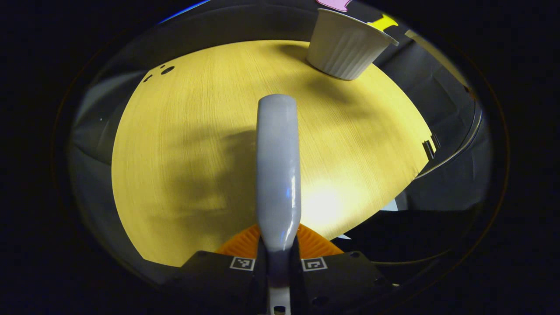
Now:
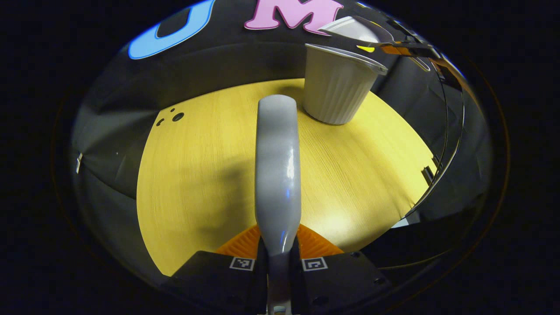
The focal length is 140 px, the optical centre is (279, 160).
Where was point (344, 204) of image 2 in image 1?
[356, 160]
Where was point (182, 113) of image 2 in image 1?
[171, 67]
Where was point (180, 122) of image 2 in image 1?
[169, 77]
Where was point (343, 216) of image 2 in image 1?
[356, 174]
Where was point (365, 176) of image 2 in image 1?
[374, 135]
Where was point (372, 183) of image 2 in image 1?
[381, 144]
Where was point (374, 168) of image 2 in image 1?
[381, 129]
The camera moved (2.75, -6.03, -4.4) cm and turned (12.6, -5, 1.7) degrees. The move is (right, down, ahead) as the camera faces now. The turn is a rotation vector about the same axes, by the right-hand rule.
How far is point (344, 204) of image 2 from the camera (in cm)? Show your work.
Same point in image 1: (356, 160)
Lens distortion: too large to triangulate
Depth ≈ 26.1 cm
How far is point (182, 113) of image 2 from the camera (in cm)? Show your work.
Same point in image 1: (171, 67)
Lens distortion: too large to triangulate
Depth ≈ 38.9 cm
